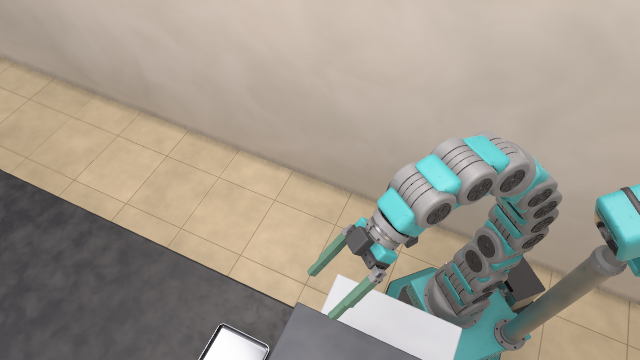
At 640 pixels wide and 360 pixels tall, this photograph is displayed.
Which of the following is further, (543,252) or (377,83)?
(543,252)

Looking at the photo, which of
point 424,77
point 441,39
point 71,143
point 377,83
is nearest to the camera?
point 441,39

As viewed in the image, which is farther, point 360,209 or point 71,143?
point 71,143

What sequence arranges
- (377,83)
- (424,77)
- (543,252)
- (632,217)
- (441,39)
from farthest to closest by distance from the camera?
(543,252)
(377,83)
(424,77)
(441,39)
(632,217)

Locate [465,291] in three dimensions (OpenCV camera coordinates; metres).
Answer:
(0.389, 0.298, 1.149)

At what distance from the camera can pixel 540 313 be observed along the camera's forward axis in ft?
3.461

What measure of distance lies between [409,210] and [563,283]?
0.544 metres

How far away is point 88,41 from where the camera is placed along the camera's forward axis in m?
2.111

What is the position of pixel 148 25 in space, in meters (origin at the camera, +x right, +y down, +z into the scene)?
(-0.726, -0.654, 1.820)

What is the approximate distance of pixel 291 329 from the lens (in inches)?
31.42

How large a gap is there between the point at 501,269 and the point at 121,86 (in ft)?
6.854

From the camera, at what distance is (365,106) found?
162.9cm

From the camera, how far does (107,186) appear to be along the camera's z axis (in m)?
2.128

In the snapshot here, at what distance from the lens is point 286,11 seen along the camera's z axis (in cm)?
145.0

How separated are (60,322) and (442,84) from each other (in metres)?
1.249

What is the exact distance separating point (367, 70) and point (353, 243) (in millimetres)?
958

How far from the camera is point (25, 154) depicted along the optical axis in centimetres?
223.6

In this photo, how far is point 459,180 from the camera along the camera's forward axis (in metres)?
0.623

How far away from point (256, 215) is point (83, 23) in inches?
47.62

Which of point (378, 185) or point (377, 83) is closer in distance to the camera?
point (377, 83)

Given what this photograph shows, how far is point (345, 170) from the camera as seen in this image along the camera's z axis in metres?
2.000

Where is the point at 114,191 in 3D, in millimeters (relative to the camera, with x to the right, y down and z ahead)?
(-1009, 56, 2112)

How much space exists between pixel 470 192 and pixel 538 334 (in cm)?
143.1
